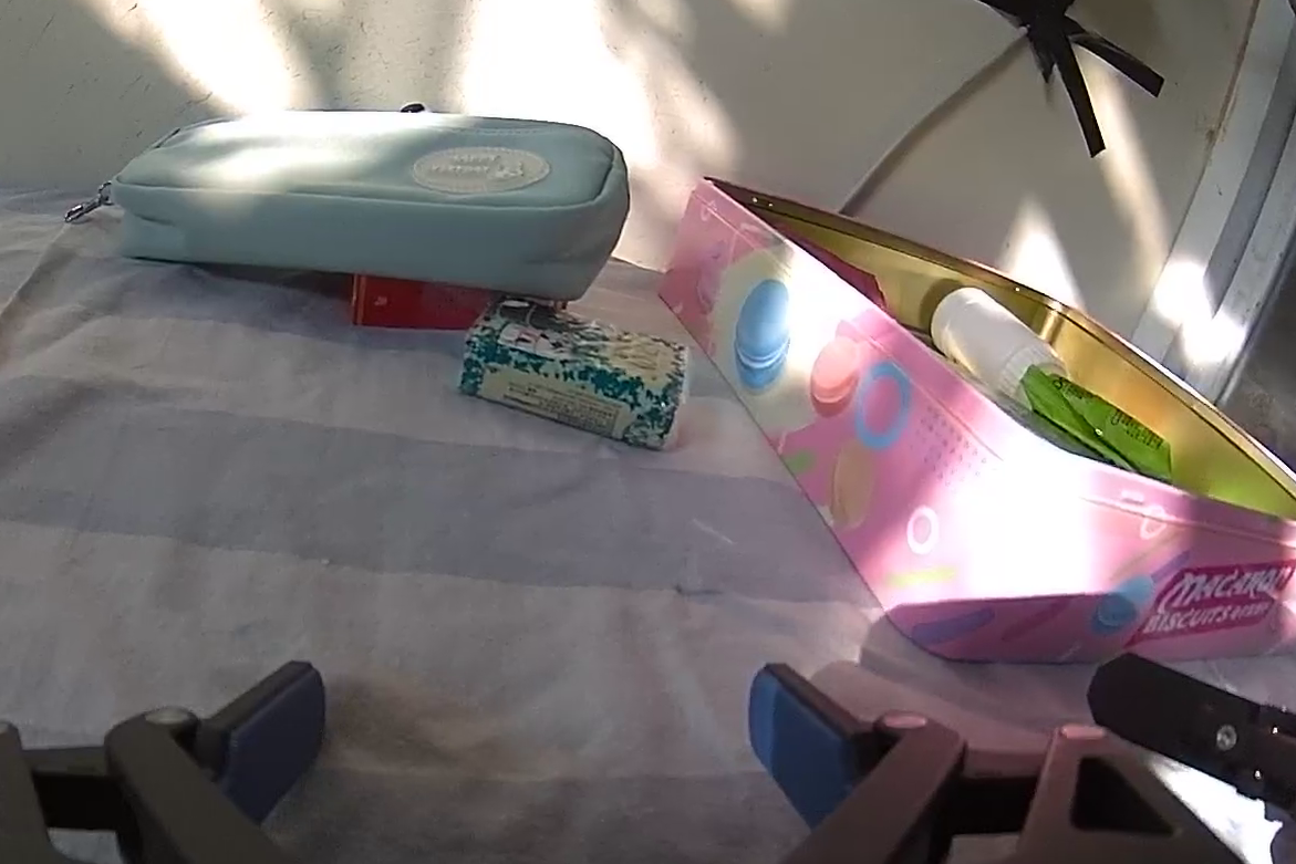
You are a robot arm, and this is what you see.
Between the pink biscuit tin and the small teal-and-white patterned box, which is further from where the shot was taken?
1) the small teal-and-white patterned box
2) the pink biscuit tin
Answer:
1
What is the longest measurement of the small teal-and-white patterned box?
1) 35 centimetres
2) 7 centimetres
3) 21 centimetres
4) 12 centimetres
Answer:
2
